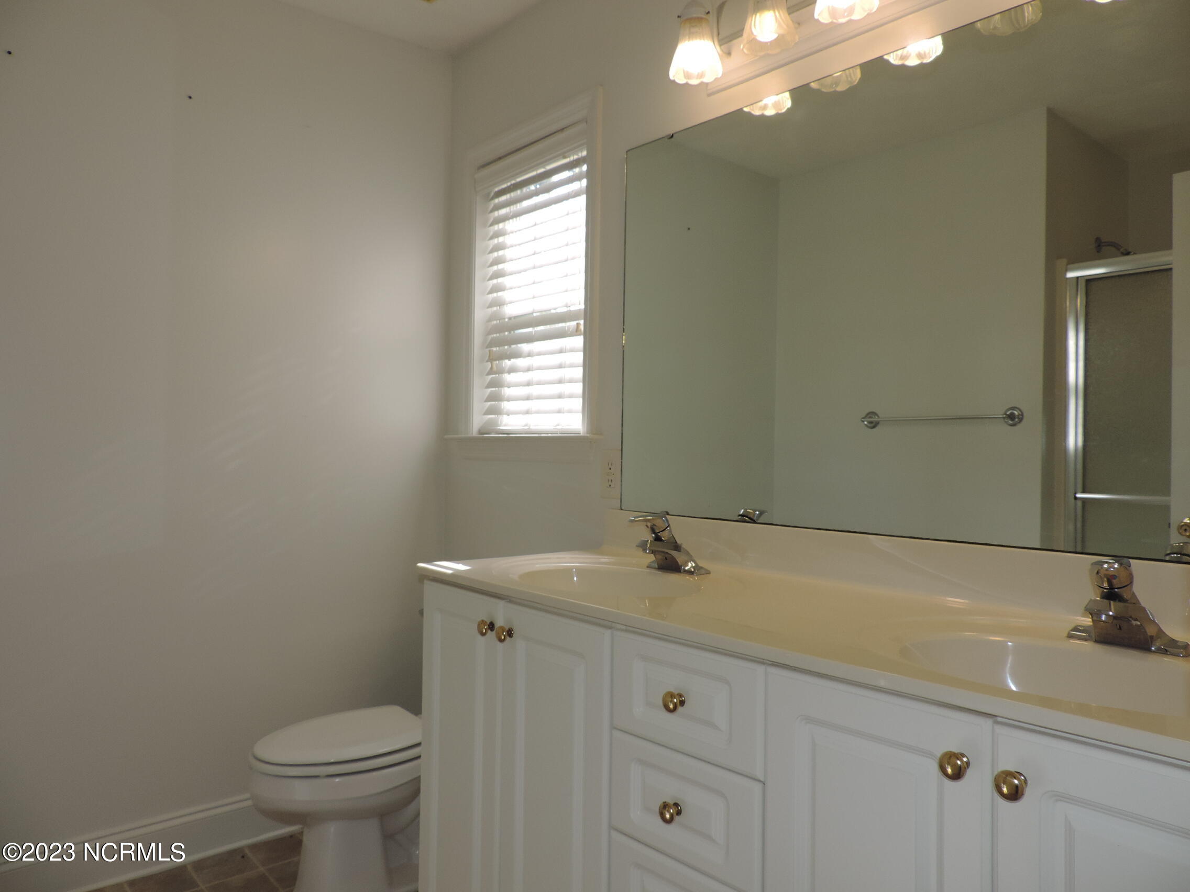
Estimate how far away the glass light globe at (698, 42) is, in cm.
176.3
